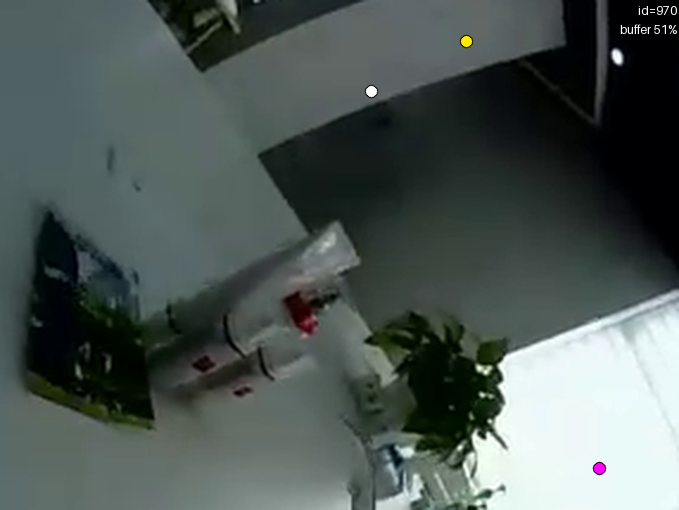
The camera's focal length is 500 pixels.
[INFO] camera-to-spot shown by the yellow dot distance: 2.72 m
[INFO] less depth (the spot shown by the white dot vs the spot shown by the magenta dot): the spot shown by the magenta dot
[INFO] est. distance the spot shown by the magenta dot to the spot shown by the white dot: 2.41 m
